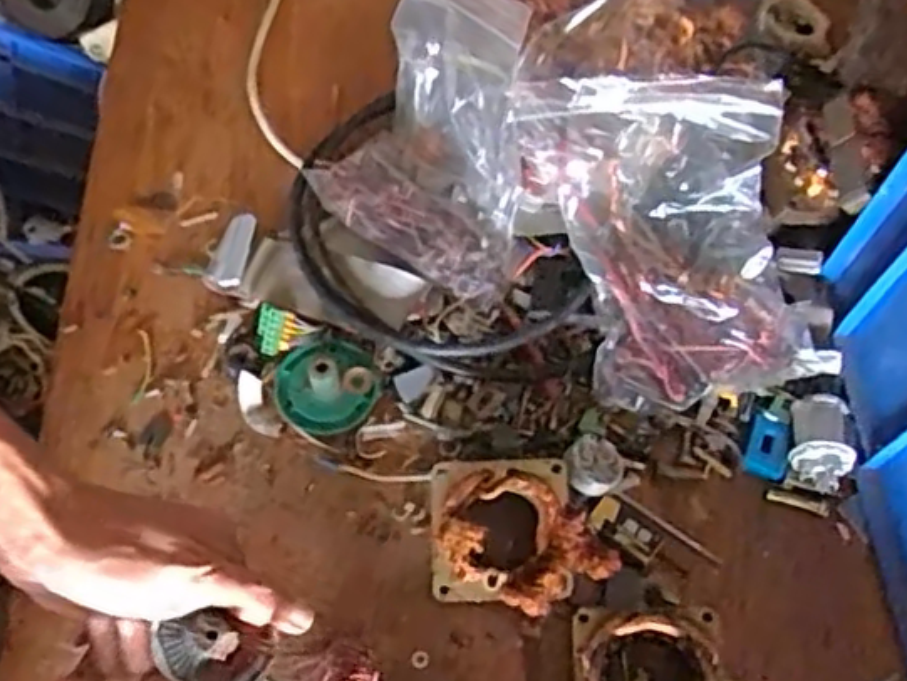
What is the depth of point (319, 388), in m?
0.603
